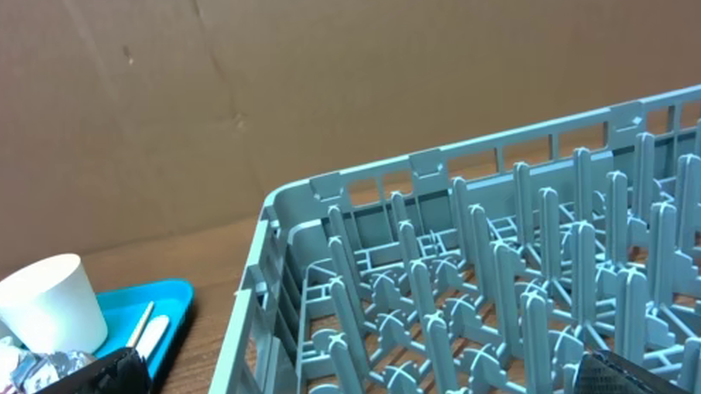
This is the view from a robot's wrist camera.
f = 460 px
How far into the scene is the spot at pixel 7,133, counting from the camera?
60 cm
How far into the scene is the spot at pixel 567,108, counting from the camera?
59 cm
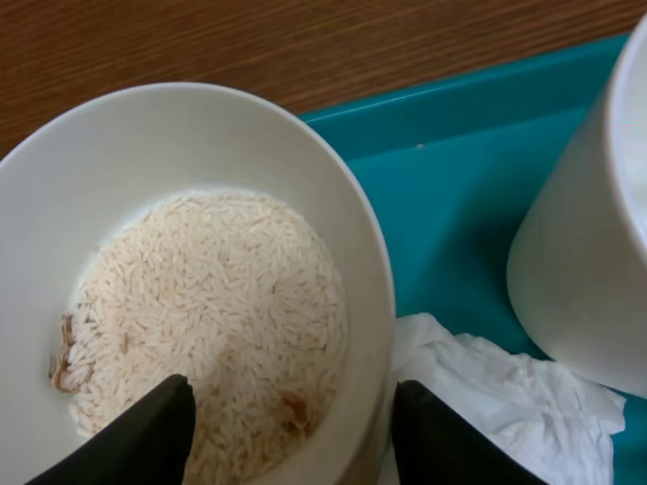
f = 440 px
How far into the scene is the spot at pixel 557,294, counting from the camera?
9 cm
How far into the scene is the spot at pixel 159,388, counting from the camera?
8 cm
